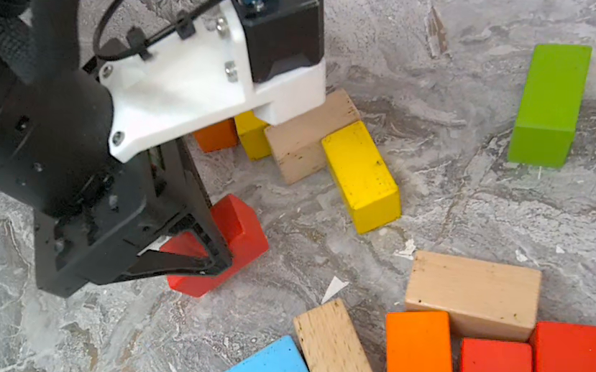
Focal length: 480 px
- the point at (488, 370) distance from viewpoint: 22.2 cm
